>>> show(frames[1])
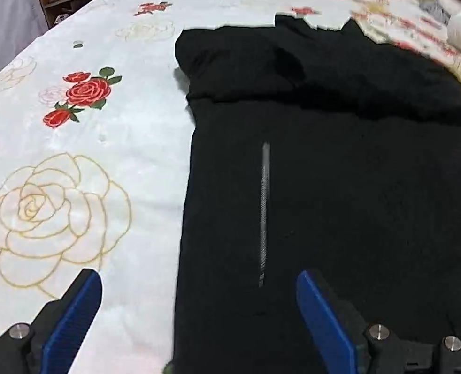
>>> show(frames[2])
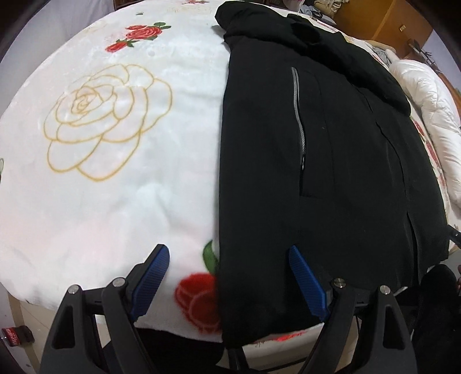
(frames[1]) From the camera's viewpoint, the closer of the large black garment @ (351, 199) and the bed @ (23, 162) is the large black garment.
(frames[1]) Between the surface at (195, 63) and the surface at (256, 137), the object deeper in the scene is the surface at (195, 63).
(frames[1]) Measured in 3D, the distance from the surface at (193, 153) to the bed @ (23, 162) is 0.236 m.
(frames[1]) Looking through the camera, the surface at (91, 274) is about 0.100 m away.
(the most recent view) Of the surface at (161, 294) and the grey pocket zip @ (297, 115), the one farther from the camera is the grey pocket zip @ (297, 115).
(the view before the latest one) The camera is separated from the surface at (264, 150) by 0.304 m.
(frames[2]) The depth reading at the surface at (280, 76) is 0.168 m.
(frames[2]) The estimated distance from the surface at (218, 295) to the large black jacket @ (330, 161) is 0.150 m.
